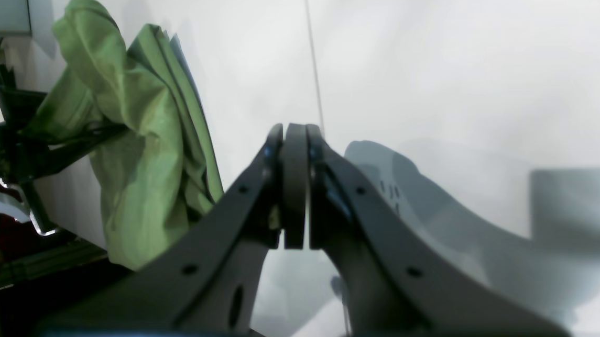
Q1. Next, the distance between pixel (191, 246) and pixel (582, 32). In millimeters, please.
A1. Roughly 125 millimeters in a straight line.

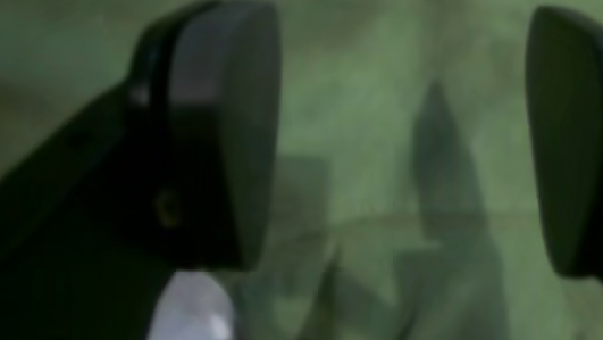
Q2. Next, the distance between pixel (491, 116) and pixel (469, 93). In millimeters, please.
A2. Roughly 11 millimeters in a straight line.

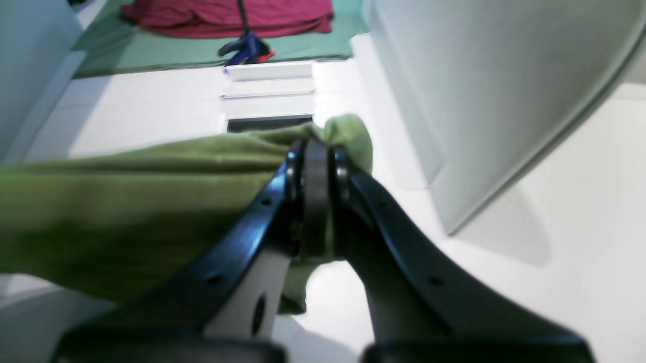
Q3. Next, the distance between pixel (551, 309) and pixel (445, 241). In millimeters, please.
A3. Roughly 191 millimeters in a straight line.

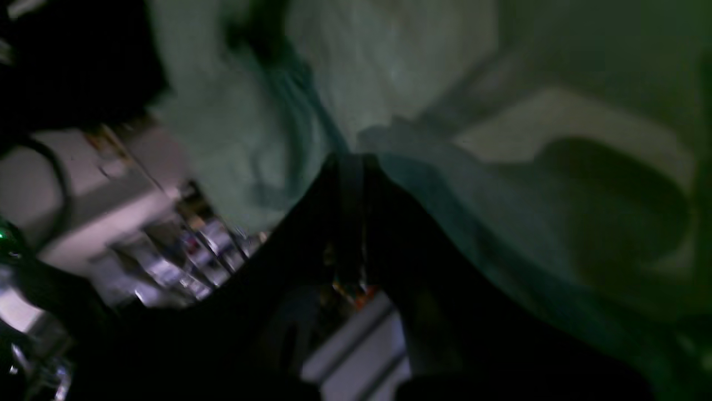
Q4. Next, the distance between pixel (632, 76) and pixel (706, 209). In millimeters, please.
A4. Roughly 34 millimeters in a straight line.

